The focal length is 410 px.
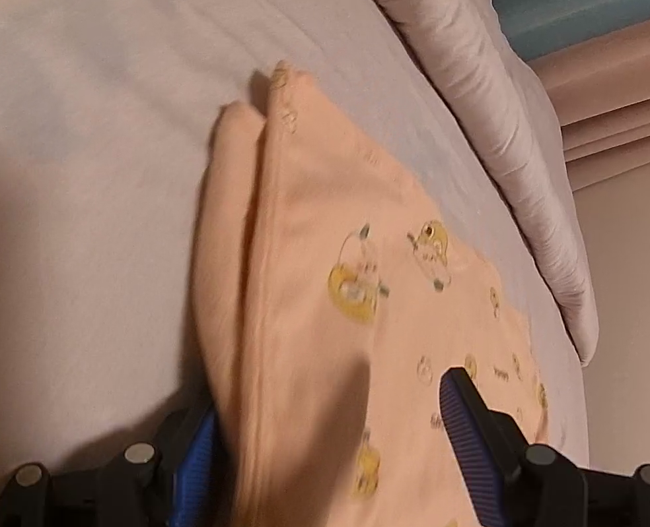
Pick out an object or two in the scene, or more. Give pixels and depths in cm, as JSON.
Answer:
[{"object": "peach garment", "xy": [345, 237], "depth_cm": 15.6}, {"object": "pink bed sheet", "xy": [15, 105], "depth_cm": 8.1}]

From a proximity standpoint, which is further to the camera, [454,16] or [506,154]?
[506,154]

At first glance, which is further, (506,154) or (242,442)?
(506,154)

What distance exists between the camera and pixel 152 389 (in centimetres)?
9.7

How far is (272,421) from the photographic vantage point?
103 mm

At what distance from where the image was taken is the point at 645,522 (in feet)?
0.14

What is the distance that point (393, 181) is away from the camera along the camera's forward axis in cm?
20.4

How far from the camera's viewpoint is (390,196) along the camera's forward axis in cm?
19.8

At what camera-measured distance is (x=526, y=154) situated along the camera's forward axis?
1.372 feet

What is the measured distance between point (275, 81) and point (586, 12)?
1293mm

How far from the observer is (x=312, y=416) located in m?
0.12

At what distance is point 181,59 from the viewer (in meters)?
0.13

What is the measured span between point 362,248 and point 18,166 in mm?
127

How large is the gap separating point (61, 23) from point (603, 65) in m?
1.46

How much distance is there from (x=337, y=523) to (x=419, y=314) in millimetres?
106

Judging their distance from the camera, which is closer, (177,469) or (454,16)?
(177,469)

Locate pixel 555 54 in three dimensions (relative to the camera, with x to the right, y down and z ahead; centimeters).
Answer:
(73.9, -69.2, 104.4)

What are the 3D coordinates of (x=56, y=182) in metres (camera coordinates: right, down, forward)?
(-0.071, -0.022, 0.089)
